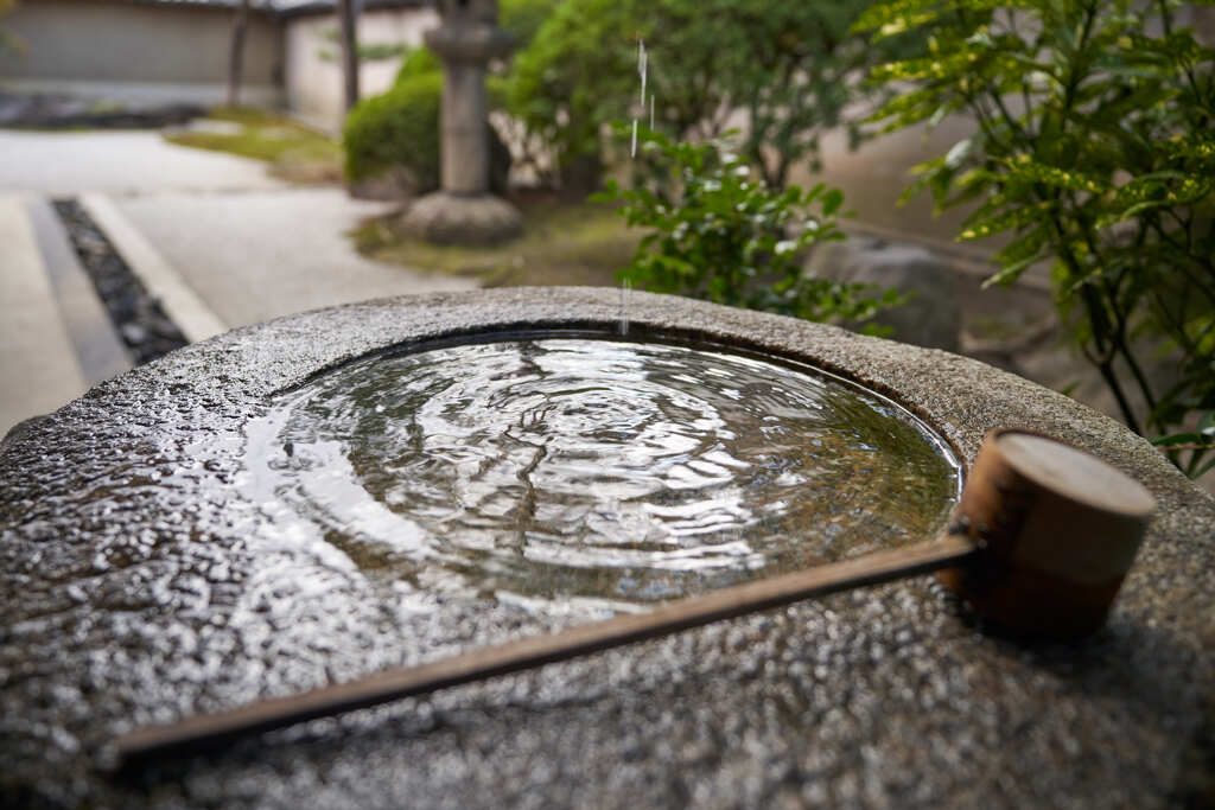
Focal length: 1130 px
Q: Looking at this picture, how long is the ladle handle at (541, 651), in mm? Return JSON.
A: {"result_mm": 316}
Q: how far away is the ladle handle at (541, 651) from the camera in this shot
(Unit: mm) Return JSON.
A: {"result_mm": 408}
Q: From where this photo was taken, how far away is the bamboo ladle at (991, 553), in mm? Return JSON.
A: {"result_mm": 448}
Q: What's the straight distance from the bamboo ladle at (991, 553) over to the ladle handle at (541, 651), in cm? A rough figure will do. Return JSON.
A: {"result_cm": 18}
